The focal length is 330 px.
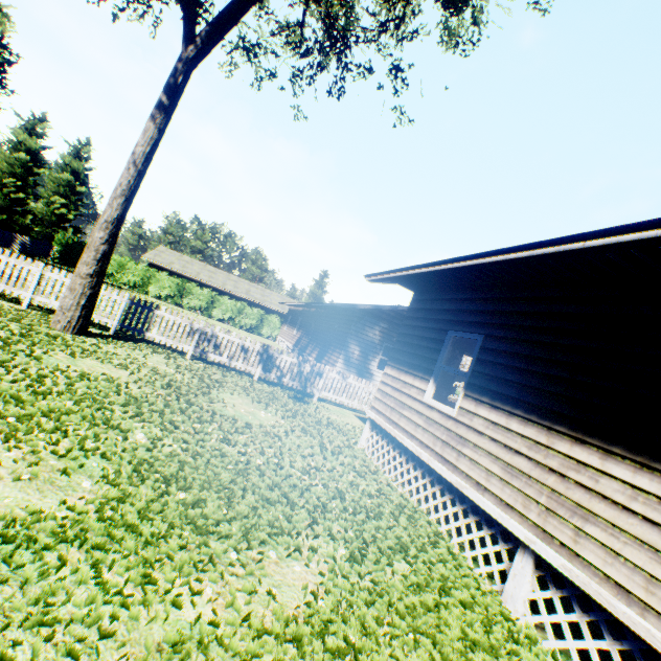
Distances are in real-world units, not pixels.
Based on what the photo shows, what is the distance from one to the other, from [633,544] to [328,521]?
3.27m

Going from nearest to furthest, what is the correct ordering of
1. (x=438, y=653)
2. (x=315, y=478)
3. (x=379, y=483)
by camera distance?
(x=438, y=653) < (x=315, y=478) < (x=379, y=483)

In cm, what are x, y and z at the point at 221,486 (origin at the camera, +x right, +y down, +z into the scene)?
(-144, 207, 442)

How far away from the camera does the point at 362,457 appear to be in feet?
26.7

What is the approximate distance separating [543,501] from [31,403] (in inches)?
272

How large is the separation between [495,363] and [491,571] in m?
3.13

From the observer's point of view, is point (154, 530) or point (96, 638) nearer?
point (96, 638)

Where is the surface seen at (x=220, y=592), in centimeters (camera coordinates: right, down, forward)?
(-95, 226, 290)

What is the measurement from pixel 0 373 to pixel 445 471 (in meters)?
7.28

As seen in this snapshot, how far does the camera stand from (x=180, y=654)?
2296 mm

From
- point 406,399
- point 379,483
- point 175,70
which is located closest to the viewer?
point 379,483

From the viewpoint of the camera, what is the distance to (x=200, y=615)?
2.58 meters

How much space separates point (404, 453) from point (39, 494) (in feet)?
19.9

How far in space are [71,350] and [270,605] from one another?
744cm

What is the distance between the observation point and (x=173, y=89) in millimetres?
9260

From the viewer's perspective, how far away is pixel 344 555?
4003 mm

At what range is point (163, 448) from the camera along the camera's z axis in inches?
195

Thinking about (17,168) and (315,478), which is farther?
(17,168)

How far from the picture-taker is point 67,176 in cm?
3220

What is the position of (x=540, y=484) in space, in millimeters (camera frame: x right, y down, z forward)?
(2723, 2003, 4343)

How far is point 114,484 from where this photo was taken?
3.67 m

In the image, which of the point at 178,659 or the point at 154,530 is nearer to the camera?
the point at 178,659

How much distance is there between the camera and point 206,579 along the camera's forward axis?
2.97 meters
